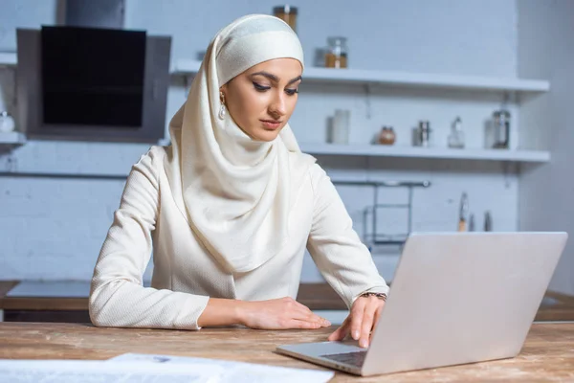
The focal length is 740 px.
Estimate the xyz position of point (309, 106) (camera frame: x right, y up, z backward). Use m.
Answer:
(0.11, 0.40, -3.51)

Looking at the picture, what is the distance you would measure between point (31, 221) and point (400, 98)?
1.81 metres

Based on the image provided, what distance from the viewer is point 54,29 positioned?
3104 millimetres

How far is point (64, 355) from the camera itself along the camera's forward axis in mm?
1063

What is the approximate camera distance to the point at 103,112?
10.4ft

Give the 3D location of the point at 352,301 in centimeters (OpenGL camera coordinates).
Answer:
(15, -24, -165)

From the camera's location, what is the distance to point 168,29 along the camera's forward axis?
3387 millimetres

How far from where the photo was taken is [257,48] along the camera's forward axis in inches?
61.3

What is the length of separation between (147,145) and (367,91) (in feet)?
3.53

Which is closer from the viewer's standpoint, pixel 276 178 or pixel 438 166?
pixel 276 178

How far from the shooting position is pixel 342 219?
1.75 m

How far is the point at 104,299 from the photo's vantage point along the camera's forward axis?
139cm

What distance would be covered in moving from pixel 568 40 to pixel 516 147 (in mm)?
667

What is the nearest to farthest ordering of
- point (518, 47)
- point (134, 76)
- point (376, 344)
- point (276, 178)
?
point (376, 344)
point (276, 178)
point (134, 76)
point (518, 47)

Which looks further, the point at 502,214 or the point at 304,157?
the point at 502,214

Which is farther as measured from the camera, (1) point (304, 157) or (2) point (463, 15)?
(2) point (463, 15)

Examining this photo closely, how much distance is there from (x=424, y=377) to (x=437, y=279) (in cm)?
14

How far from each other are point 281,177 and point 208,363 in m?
0.72

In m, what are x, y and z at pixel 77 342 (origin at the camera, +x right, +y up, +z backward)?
(-0.33, -0.24, -1.17)

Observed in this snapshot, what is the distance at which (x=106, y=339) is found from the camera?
3.97 ft

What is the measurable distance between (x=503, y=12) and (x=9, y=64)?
2.36 m

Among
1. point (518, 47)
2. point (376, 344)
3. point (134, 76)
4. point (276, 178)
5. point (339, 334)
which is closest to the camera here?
point (376, 344)

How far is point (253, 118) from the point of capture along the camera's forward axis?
5.15 ft
